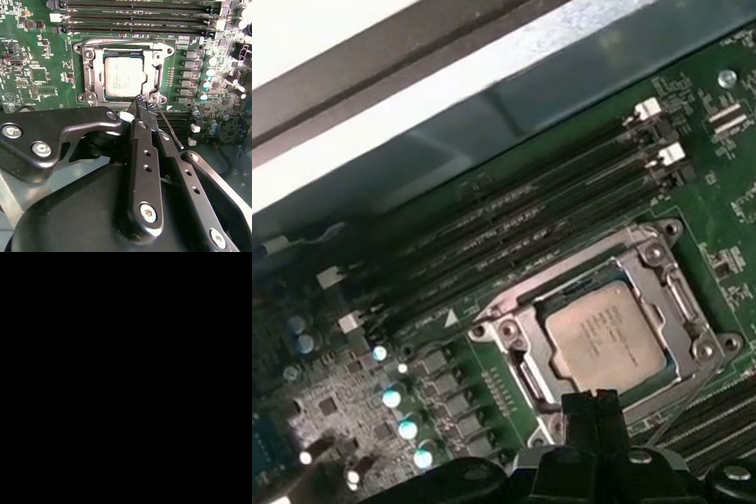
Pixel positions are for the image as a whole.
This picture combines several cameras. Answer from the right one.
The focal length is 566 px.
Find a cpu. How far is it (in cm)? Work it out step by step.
Position in the image: (603, 334)
Opposite edges: (556, 371), (647, 318)
Size in pixels = √((647 - 556)² + (371 - 318)²) = 105 px
Physical size ≈ 4.4 cm
Distance from the camera = focal length · physical size / size in pixels = 566 · 4.4 / 105 = 23.7 cm
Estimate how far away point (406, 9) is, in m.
0.094
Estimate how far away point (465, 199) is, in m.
0.244
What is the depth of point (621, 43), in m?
0.168
